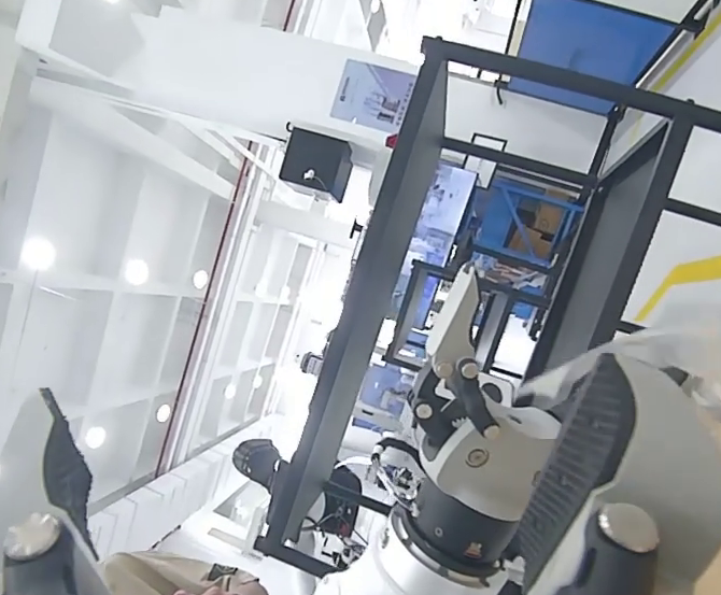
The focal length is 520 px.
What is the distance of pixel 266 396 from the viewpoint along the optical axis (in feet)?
21.597

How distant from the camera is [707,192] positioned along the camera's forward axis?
2.298m

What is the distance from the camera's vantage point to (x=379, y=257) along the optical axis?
0.769 m

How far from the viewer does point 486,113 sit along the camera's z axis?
4342 mm
